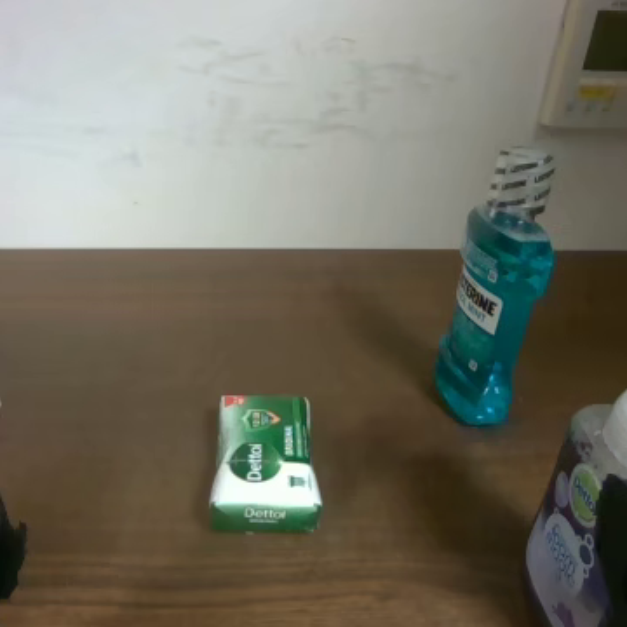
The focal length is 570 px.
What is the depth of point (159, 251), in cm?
61.7
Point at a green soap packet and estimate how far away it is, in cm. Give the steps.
Position in the image: (263, 498)
Endpoints: (216, 464), (310, 464)
Apparent span = 310 − 216 = 94 px
Physical span ≈ 5.0 cm
Depth = focal length × physical span / apparent span = 570 × 5.0 / 94 = 30.3 cm
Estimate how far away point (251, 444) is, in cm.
31.0
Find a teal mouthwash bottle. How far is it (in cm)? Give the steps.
Position in the image: (507, 249)
Endpoints: (471, 424), (530, 148)
Apparent span = √((530 − 471)² + (424 − 148)²) = 282 px
Physical span ≈ 17.7 cm
Depth = focal length × physical span / apparent span = 570 × 17.7 / 282 = 35.8 cm
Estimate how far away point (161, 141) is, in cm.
56.8
